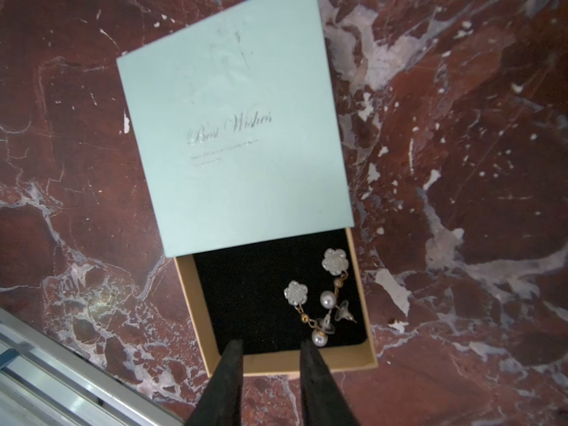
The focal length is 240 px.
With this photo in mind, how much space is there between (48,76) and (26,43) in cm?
2.6

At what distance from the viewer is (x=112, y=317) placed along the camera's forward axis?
0.573ft

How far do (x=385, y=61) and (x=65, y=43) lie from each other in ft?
0.661

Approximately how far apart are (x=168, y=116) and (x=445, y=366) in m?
0.190

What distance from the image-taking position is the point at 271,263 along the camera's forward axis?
12.4 centimetres

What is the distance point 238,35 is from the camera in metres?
0.098

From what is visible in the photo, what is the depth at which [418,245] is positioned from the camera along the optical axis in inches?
5.23

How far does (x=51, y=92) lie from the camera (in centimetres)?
15.8

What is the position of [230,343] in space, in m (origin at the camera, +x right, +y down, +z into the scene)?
(-0.020, 0.046, 0.090)

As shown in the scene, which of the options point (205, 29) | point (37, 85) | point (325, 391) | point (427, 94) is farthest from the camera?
point (37, 85)

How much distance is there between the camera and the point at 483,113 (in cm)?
12.0

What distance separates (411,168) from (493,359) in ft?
0.344

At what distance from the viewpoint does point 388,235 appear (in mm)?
135

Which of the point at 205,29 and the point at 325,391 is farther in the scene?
the point at 205,29

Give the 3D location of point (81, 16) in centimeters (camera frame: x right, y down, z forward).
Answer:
(-13.1, -11.8, 14.6)

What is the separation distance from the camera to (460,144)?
123 mm

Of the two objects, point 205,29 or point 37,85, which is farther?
point 37,85

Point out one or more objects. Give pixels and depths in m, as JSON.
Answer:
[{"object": "mint jewelry box", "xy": [238, 140], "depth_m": 0.104}]
